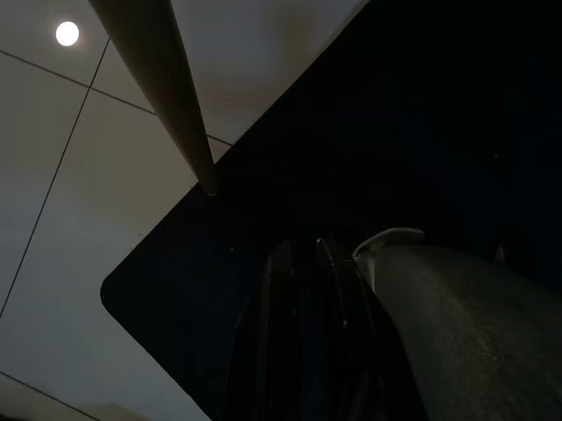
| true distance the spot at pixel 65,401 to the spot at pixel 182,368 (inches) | 10 |
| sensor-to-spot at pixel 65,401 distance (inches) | 26 |
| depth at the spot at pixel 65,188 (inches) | 27 |
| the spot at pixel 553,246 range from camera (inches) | 23 |
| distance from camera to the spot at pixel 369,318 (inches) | 3 |
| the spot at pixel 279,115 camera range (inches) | 24 |
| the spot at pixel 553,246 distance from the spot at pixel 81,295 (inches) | 33 |
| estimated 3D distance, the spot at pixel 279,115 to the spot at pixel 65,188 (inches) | 17 |
